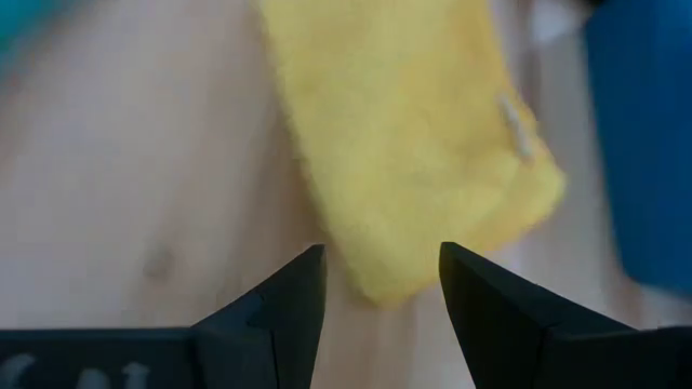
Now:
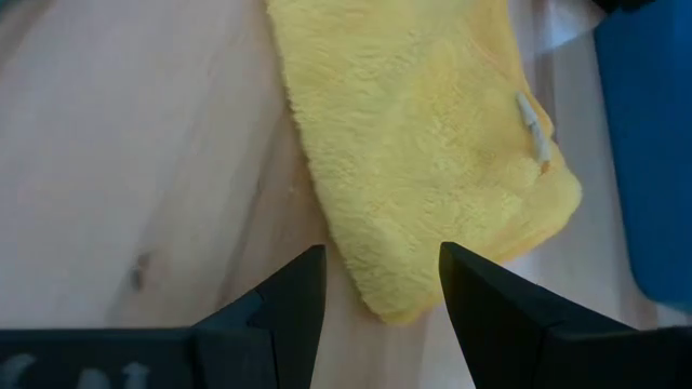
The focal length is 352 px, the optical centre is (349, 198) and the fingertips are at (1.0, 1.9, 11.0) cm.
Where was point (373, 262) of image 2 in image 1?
[365, 251]
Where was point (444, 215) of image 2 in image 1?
[429, 208]
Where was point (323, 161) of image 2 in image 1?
[316, 162]
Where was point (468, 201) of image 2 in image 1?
[451, 194]
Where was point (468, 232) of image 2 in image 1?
[452, 222]
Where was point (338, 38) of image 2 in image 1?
[328, 49]
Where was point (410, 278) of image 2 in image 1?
[399, 264]
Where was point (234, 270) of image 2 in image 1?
[241, 256]
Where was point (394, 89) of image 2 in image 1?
[379, 94]
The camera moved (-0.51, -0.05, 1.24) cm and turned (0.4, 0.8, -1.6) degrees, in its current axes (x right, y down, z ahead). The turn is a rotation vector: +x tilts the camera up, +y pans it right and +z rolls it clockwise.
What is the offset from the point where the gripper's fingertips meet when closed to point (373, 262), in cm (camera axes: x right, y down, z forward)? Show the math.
In image 1: (365, 251)
Lens distortion: small, but there's too little parallax to triangulate reliably
Estimated depth ≈ 12.4 cm
Right of the camera = (x − centre x) × depth / focal length = (373 − 349) × 12.4 / 352 = 0.8 cm
Down from the camera = (y − centre y) × depth / focal length = (262 − 198) × 12.4 / 352 = 2.3 cm
Offset = (right, down, depth) − fingertips = (0.8, 2.3, 12.4) − (1.0, 1.9, 11.0) = (-0.2, 0.4, 1.4) cm
Would closing now pinch that exact spot? maybe
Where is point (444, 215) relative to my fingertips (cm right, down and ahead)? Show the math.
In image 1: (429, 208)
Lens distortion: small
Without the rotation = (429, 208) rotated by (-0.4, -0.8, 1.6) degrees = (424, 213)
Parallax in x = 424 − 444 = -20 px
Pixels from centre = 424 − 349 = 75 px
Depth = (focal length × move right − pixels from centre × move ahead) / parallax = (352 × (-0.51) − 75 × 1.24) / (-20) = (-179.52 − 93) / (-20) = -272.52 / (-20) = 13.6 cm
Right of the camera = (x − centre x) × depth / focal length = (444 − 349) × 13.6 / 352 = 3.7 cm
Down from the camera = (y − centre y) × depth / focal length = (215 − 198) × 13.6 / 352 = 0.7 cm
Offset = (right, down, depth) − fingertips = (3.7, 0.7, 13.6) − (1.0, 1.9, 11.0) = (2.7, -1.2, 2.6) cm
Would closing now pinch that exact spot? no
